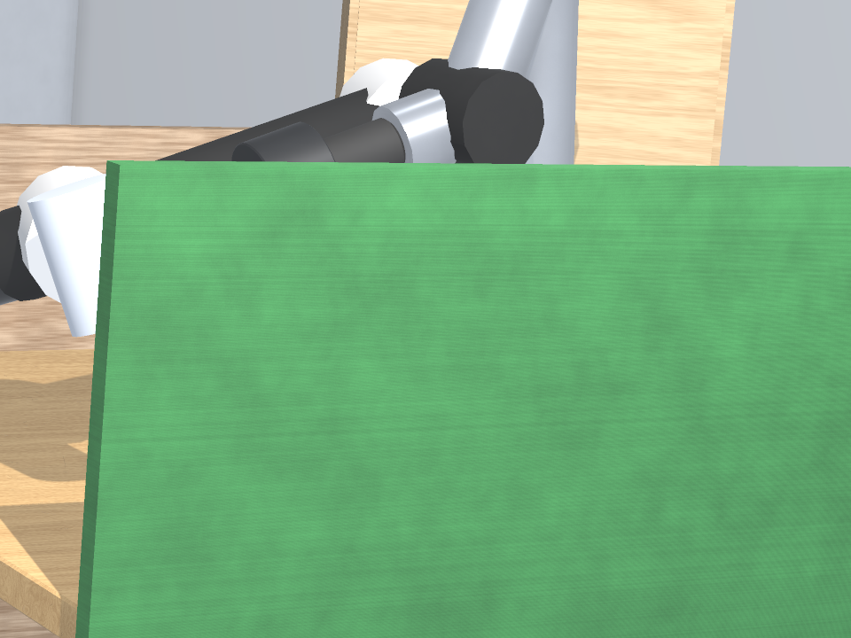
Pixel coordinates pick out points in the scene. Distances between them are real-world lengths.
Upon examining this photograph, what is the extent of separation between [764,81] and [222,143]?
12.930 ft

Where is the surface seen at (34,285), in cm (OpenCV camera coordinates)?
(-30.2, -2.6, 251.9)

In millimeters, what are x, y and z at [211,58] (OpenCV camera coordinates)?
(-474, -576, 7229)

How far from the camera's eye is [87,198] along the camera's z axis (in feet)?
7.68

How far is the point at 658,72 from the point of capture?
295.9cm

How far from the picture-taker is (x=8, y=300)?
8.400 feet

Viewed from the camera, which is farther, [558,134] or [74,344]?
[74,344]

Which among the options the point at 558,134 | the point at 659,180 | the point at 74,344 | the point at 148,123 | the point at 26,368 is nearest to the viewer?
the point at 659,180

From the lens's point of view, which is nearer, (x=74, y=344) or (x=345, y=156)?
(x=345, y=156)

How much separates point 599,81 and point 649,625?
734 millimetres

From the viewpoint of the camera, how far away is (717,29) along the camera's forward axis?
295.5 centimetres

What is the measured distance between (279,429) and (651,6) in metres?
0.90

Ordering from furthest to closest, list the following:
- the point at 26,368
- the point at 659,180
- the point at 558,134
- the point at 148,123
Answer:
the point at 148,123, the point at 26,368, the point at 558,134, the point at 659,180

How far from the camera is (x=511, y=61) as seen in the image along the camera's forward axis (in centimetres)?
249.9

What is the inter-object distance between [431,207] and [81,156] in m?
1.25

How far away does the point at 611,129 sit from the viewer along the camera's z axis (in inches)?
116.79

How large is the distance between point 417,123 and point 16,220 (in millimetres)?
322

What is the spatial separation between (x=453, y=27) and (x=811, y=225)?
65.2cm

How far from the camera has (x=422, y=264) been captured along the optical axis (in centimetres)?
221.3

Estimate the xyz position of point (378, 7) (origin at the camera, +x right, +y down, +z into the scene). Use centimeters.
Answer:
(-4.3, -28.0, 293.6)

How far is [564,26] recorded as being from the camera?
2.56m

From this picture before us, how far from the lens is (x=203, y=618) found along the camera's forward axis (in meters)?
2.18
